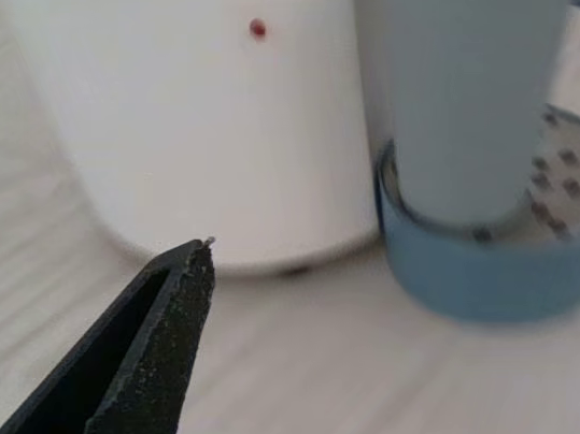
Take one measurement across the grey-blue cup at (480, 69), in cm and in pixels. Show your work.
Real size ≈ 6.9 cm
Edge pixels: (384, 43), (549, 88)
Size in pixels = √((549 - 384)² + (88 - 43)²) = 171 px
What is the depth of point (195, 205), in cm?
34.1
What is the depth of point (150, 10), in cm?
27.4
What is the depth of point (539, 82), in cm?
27.2
